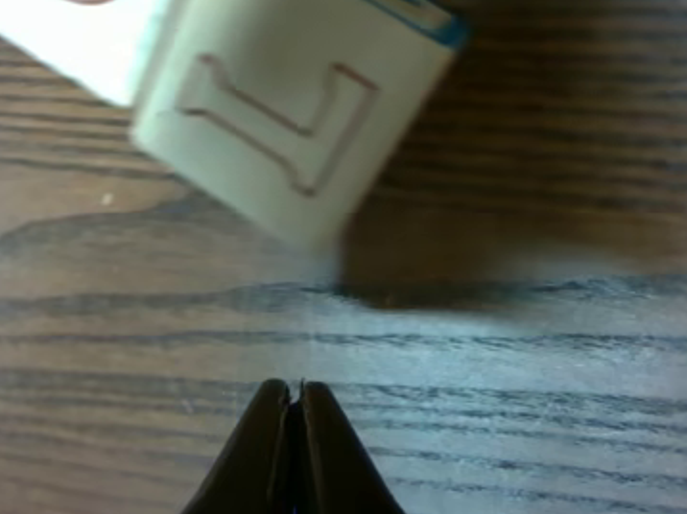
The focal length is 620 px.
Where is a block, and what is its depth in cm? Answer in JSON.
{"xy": [307, 56], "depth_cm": 6.8}
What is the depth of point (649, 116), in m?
0.086
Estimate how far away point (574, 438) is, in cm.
10.6
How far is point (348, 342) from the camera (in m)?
0.115
